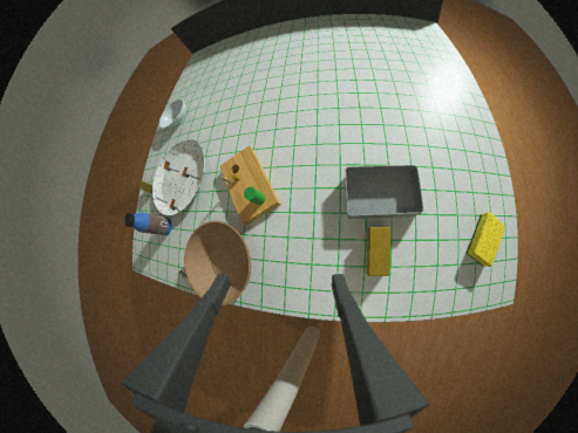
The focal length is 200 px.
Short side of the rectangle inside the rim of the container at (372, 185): 8 cm
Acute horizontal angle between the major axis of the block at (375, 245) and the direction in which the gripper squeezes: 87°
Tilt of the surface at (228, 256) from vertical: 90°
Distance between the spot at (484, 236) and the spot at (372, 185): 24 cm
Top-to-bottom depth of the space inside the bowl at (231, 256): 5 cm
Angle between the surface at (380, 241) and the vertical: 90°
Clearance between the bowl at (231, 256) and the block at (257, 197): 2 cm
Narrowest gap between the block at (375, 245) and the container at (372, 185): 2 cm
